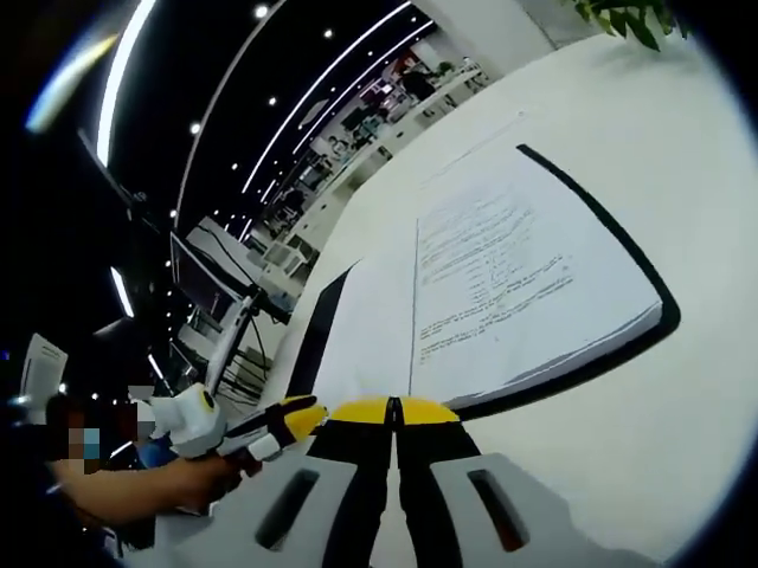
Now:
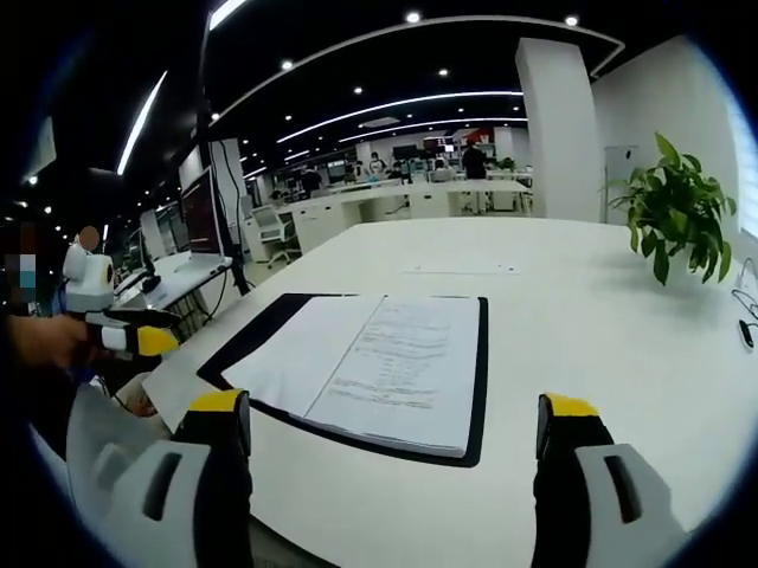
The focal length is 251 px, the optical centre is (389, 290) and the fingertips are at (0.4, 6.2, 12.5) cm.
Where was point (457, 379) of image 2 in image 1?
[575, 219]
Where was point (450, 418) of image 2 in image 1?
[610, 269]
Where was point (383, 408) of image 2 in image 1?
[511, 325]
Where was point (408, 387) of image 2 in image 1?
[520, 275]
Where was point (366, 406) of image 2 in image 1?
[486, 338]
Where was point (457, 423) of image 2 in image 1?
[625, 268]
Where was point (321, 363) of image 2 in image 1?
[394, 331]
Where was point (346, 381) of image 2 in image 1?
[436, 325]
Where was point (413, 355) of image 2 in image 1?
[497, 237]
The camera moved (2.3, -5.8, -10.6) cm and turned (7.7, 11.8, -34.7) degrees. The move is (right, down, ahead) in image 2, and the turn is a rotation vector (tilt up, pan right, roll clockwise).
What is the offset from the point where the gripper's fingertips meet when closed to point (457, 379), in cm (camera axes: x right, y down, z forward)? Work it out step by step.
Match in image 1: (575, 219)
Lens distortion: too large to triangulate
Estimated depth ≈ 27.8 cm
Right of the camera ≈ 8.2 cm
Down from the camera ≈ 10.7 cm
From the fingertips = (right, down, depth) - fingertips = (8.2, 10.7, 27.8) - (0.4, 6.2, 12.5) = (7.8, 4.5, 15.3) cm
Is that point where the fingertips would close? no
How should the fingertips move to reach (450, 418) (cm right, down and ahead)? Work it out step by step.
Match in image 1: (610, 269)
Lens distortion: too large to triangulate
Estimated depth ≈ 23.1 cm
Right of the camera ≈ 6.4 cm
Down from the camera ≈ 13.4 cm
From the fingertips = (right, down, depth) - fingertips = (6.4, 13.4, 23.1) - (0.4, 6.2, 12.5) = (6.0, 7.2, 10.6) cm
Is that point where the fingertips would close? no
